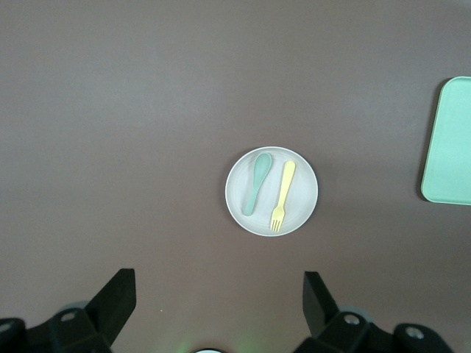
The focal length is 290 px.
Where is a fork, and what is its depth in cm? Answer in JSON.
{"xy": [290, 165], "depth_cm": 61.9}
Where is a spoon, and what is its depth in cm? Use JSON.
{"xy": [262, 165], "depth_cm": 61.9}
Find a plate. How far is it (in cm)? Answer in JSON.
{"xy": [302, 198], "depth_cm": 63.3}
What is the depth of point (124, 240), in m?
0.665
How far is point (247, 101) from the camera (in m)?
0.606
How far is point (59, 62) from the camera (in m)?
0.600
